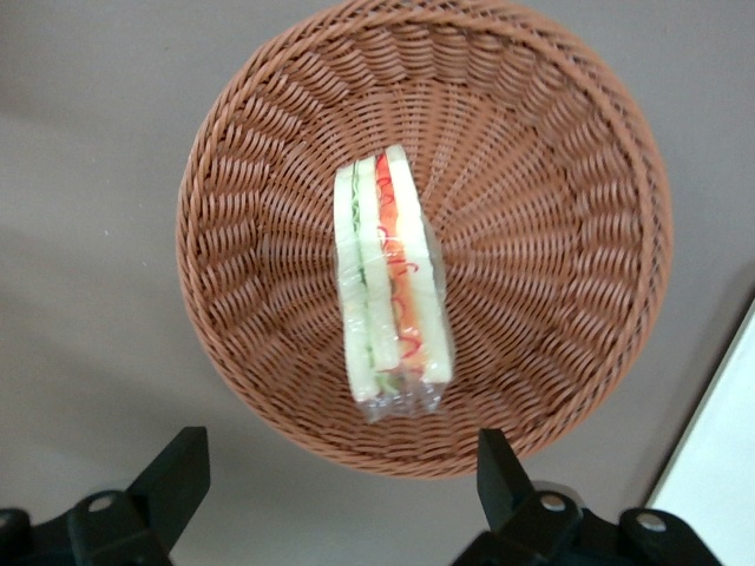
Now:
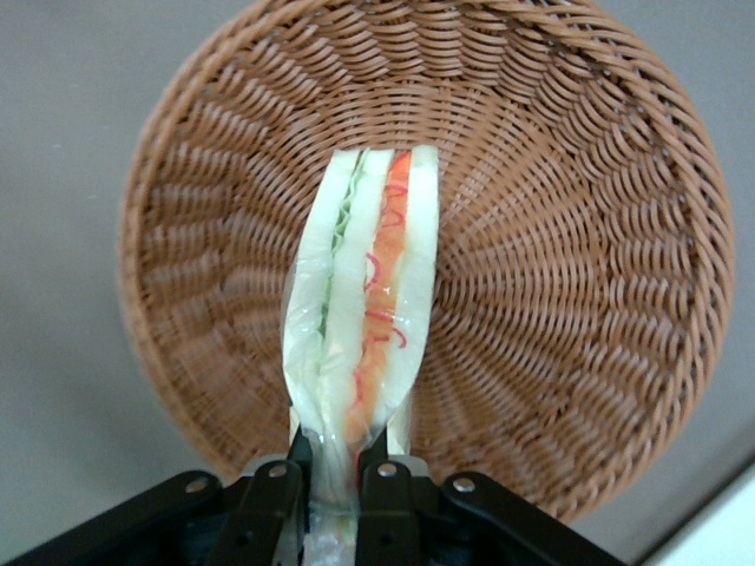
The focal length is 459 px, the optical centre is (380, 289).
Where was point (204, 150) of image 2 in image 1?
[227, 195]
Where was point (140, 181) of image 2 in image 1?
[187, 232]
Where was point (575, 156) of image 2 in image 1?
[515, 111]
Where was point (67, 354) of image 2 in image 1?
[156, 401]
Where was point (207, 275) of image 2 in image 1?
[253, 296]
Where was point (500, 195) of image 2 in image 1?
[467, 159]
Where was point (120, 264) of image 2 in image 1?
[189, 302]
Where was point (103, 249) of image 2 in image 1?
[163, 304]
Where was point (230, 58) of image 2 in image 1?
[230, 118]
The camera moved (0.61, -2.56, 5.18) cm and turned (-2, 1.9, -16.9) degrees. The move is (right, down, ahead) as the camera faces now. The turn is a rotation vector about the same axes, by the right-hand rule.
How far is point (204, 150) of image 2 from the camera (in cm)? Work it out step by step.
Match in image 1: (227, 195)
Lens distortion: small
With the camera's turn undone = (227, 195) rotated by (2, -1.9, 16.9) degrees = (246, 134)
Disparity in x = 246 - 204 = 42 px
Pixels from centre = 246 - 380 = -134 px
Depth = (focal length × move right - pixels from centre × move ahead) / disparity = (459 × 0.61 - (-134) × 5.18) / 42 = (279.99 - (-694.12)) / 42 = 974.11 / 42 = 23.2 cm
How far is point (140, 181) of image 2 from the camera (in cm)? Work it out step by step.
Match in image 1: (187, 232)
Lens distortion: small
With the camera's turn undone = (187, 232) rotated by (2, -1.9, 16.9) degrees = (196, 158)
Disparity in x = 196 - 140 = 56 px
Pixels from centre = 196 - 380 = -184 px
Depth = (focal length × move right - pixels from centre × move ahead) / disparity = (459 × 0.61 - (-184) × 5.18) / 56 = (279.99 - (-953.12)) / 56 = 1233.11 / 56 = 22.0 cm
